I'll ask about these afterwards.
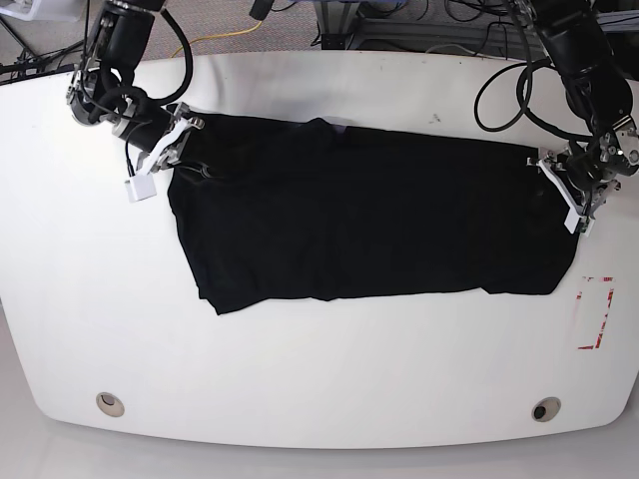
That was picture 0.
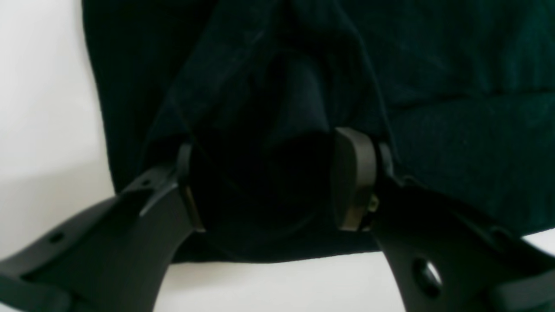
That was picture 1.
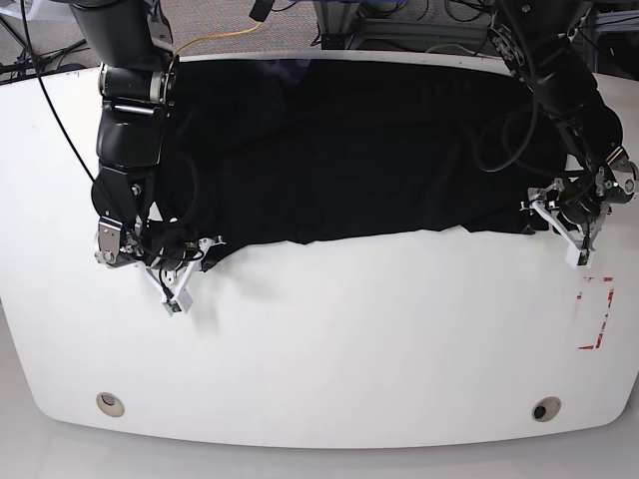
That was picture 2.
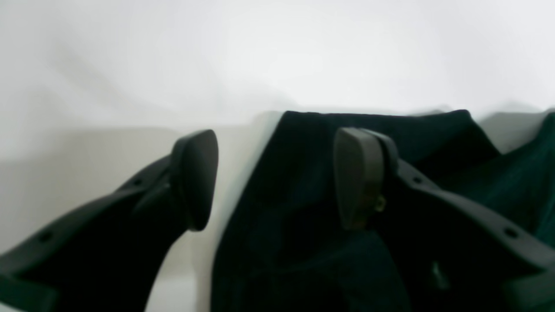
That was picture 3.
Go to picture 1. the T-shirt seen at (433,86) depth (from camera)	12.8 cm
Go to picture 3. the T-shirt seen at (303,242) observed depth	15.6 cm
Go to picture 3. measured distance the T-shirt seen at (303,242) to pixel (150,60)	14.9 cm
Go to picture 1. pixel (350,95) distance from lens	12.2 cm
